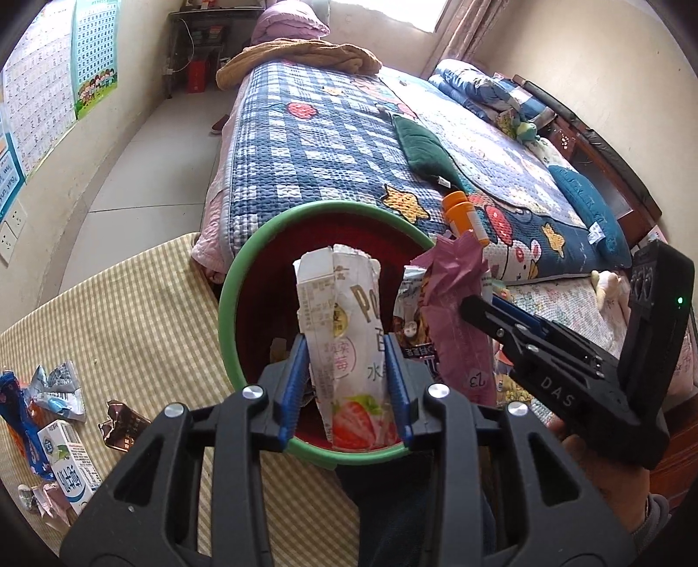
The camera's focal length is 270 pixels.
- point column 483, row 108 camera distance: 1317 mm
- point column 346, row 287-point column 276, row 432 closer to camera: Point column 276, row 432
- which nearer the crumpled white Pocky box near column 345, row 305 vs point column 488, row 164: The crumpled white Pocky box near column 345, row 305
- viewer distance to point column 274, row 158: 398 mm
- camera-to-point column 363, row 103 distance: 744 mm
- point column 349, row 456 camera range: 179 mm
- d(the crumpled white Pocky box near column 345, row 305, point column 276, row 432): 65 mm
